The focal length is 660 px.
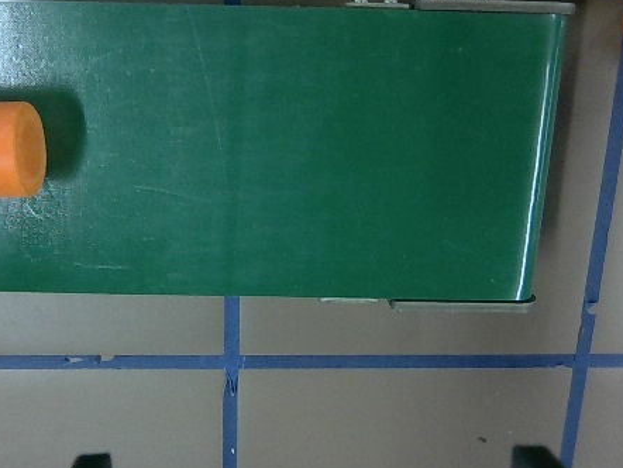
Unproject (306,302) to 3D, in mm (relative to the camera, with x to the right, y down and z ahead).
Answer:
(-3, 45, 436)

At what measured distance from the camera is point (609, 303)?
455 mm

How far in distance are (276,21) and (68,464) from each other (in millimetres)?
337

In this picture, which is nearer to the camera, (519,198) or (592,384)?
(519,198)

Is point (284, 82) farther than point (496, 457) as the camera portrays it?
No

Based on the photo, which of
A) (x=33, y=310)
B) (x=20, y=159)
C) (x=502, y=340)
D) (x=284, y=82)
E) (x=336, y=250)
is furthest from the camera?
(x=502, y=340)

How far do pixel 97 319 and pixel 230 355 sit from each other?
92 mm

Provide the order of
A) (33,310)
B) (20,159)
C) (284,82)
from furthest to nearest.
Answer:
1. (33,310)
2. (284,82)
3. (20,159)

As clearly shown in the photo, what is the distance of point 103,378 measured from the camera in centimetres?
43.8

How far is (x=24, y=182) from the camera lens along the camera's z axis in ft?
1.002

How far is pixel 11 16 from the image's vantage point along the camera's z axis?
12.11 inches

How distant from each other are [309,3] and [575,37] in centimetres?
16.1

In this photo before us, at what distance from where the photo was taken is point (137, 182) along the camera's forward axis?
1.095 feet

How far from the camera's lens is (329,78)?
0.328m

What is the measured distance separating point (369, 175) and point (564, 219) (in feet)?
0.532

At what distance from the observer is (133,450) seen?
45.5cm

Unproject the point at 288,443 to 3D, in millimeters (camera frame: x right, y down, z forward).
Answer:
(-17, 147, 463)

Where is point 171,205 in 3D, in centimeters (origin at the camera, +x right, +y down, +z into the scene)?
(-7.3, -1.5, 33.8)

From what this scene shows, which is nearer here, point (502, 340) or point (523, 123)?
point (523, 123)

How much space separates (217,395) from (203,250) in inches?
5.73

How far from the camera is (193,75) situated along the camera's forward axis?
0.322 m

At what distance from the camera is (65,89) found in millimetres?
319

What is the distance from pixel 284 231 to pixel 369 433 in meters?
0.193
